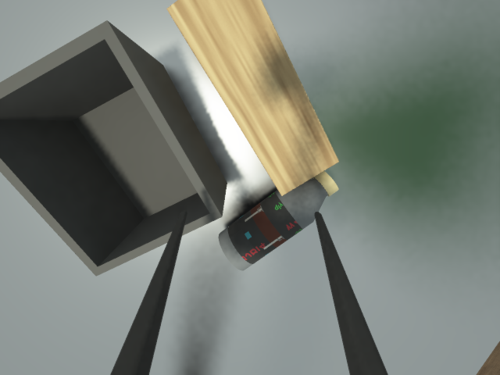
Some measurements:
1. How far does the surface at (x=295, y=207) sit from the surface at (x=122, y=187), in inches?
8.3
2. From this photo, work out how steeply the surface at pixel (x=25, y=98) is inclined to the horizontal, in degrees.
90
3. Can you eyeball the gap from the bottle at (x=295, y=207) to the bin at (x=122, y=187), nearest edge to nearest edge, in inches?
1.6
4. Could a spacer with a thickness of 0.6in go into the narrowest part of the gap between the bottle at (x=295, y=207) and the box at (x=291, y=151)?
No
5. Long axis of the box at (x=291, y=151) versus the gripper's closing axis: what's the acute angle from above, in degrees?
58
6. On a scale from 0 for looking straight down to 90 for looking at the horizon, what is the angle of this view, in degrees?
18
